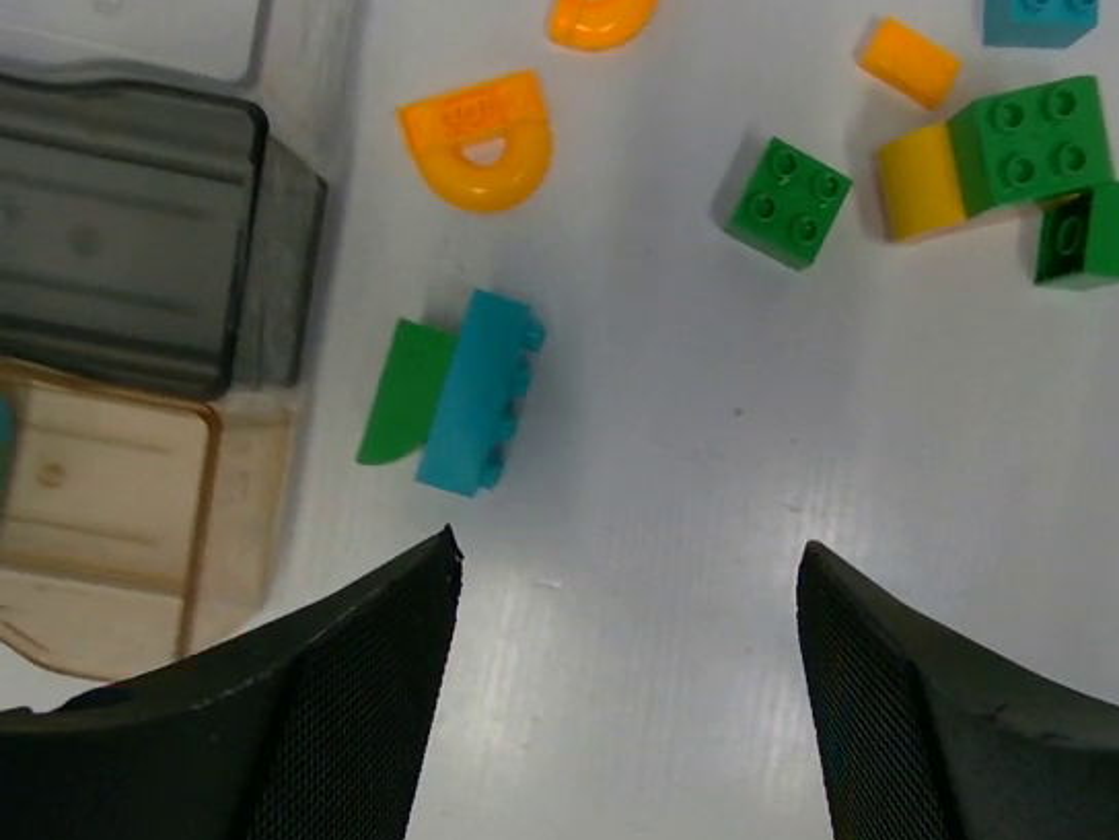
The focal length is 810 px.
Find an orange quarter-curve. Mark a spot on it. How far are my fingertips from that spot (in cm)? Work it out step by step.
Where the fingertips would meet: pixel (623, 558), depth ≈ 14.9 cm
Orange quarter-curve: pixel (607, 5), depth ≈ 26.8 cm
Forward = object depth - fingertip depth = 26.8 - 14.9 = 11.9 cm
Right of the fingertips ≈ -1.0 cm
Down from the fingertips ≈ -17.1 cm
Distance = √(forward² + right² + down²) = √(11.9² + (-1.0)² + (-17.1)²) = 20.9 cm
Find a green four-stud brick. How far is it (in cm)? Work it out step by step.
Location: (786, 200)
Edges: (763, 251), (812, 158)
Apparent size = √((812 - 763)² + (251 - 158)²) = 105 px
True size ≈ 3.4 cm
Depth = focal length × true size / apparent size = 810 × 3.4 / 105 = 26.2 cm
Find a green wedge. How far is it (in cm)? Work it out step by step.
Location: (406, 390)
Edges: (387, 461), (429, 325)
Apparent size = √((429 - 387)² + (461 - 325)²) = 142 px
True size ≈ 4.4 cm
Depth = focal length × true size / apparent size = 810 × 4.4 / 142 = 25.1 cm
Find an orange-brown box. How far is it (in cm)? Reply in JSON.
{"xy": [114, 519], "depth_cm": 27.5}
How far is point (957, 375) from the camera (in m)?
0.30
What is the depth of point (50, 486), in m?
0.27
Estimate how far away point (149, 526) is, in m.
0.28
